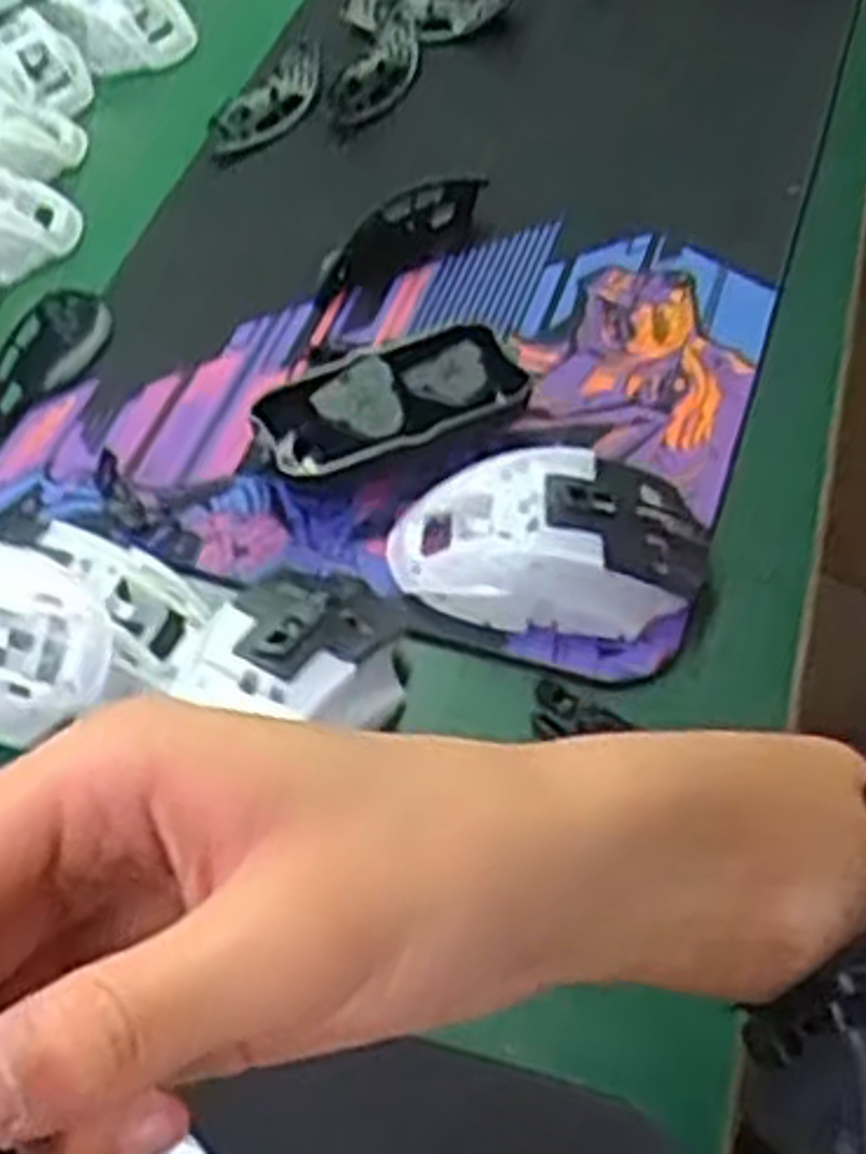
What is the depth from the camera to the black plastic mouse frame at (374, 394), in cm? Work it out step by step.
Opposite edges: (257, 446), (512, 356)
Physical span across the line of sight ≈ 11.1 cm
Span in pixels = √((512 - 257)² + (446 - 356)²) = 270 px
Focal length ≈ 1410 px
Distance from the camera = focal length × physical span / span in pixels = 1410 × 11.1 / 270 = 58.0 cm
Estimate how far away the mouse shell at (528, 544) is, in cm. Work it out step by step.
Opposite edges: (389, 531), (707, 554)
Physical span across the line of sight ≈ 11.9 cm
Span in pixels = √((707 - 389)² + (554 - 531)²) = 319 px
Distance from the camera = focal length × physical span / span in pixels = 1410 × 11.9 / 319 = 52.6 cm
